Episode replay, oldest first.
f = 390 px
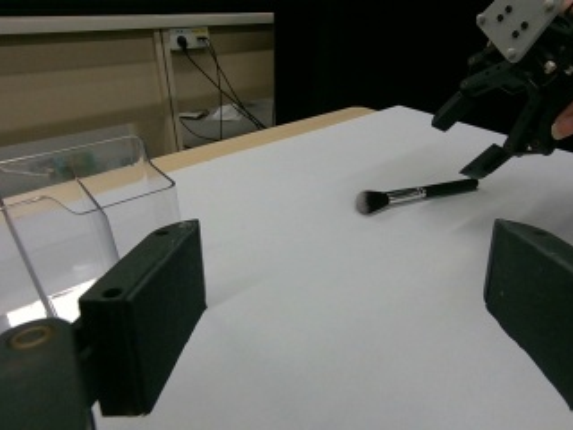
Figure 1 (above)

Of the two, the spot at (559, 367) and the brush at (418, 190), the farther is the brush at (418, 190).
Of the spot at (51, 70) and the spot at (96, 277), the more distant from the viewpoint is the spot at (51, 70).
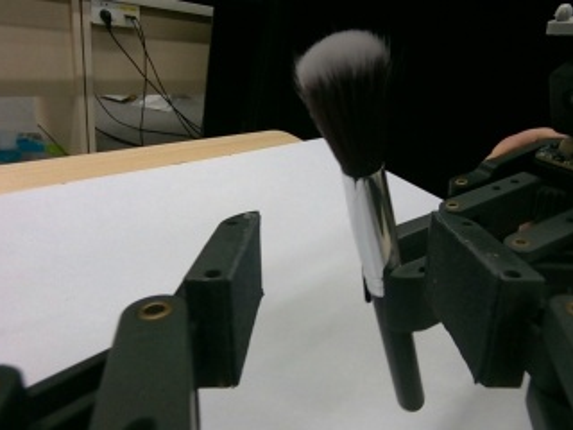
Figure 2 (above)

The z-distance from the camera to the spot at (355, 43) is 9 centimeters.
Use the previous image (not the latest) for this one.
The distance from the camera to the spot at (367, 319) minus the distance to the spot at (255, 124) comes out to -167 centimeters.
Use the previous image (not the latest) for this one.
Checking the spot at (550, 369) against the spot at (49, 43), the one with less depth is the spot at (550, 369).
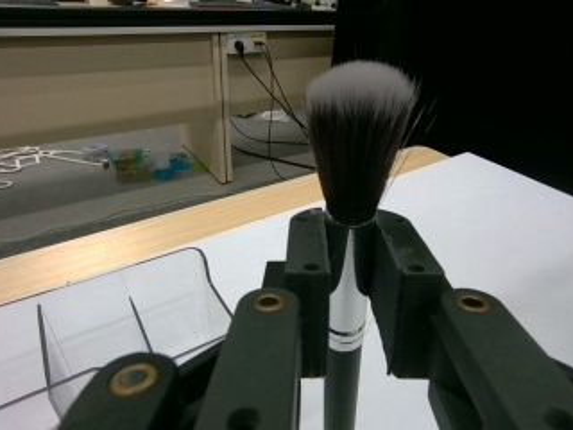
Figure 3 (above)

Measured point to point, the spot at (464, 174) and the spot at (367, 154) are 55 centimeters apart.
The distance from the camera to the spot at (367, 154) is 8 centimeters.
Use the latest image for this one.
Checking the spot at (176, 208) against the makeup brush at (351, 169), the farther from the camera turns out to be the spot at (176, 208).
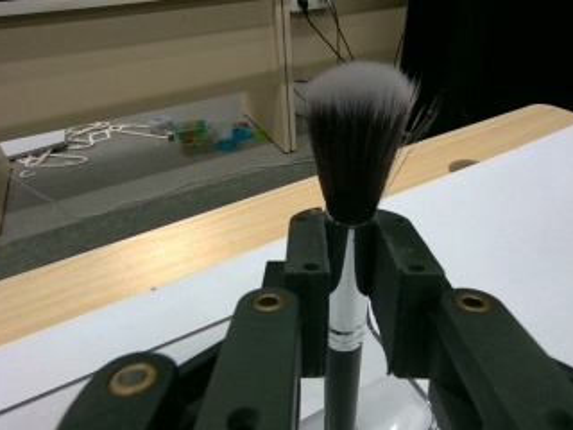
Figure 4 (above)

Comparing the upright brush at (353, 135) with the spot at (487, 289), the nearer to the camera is the upright brush at (353, 135).
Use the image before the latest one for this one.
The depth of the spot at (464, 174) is 57 centimeters.
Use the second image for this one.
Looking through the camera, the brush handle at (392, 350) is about 14 centimeters away.
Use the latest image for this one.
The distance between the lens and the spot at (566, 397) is 4 centimeters.
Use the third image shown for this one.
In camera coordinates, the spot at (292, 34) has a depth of 159 centimeters.
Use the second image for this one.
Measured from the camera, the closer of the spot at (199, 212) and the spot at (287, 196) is the spot at (199, 212).
